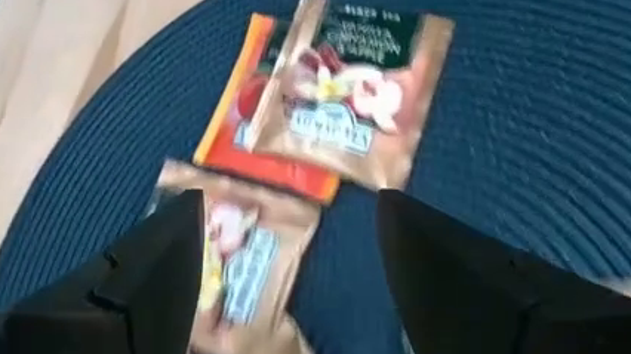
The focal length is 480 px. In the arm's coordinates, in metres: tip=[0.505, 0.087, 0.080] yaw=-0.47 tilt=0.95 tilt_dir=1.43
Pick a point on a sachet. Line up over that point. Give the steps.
Sachet: pixel (245, 258)
Spot straight below the gripper: (370, 273)
Error right in the picture ≈ -0.046 m
Error up in the picture ≈ 0.008 m
Picture right, in the arm's axes = (cos(yaw), sin(yaw)) = (cos(-0.47), sin(-0.47)) = (0.892, -0.453)
Picture up, in the arm's axes = (-sin(yaw), cos(yaw)) = (0.453, 0.892)
Move = error right × picture right + error up × picture up = -0.046 × (0.892, -0.453) + 0.008 × (0.453, 0.892) = (-0.037, 0.028) m
Goal = tip + move = (0.505, 0.087) + (-0.037, 0.028) = (0.468, 0.115) m
Length of the move = √((-0.037)² + 0.028²) = 0.046 m
Lined up already (within 0.02 m)? 0.046 ≥ 0.02, so no
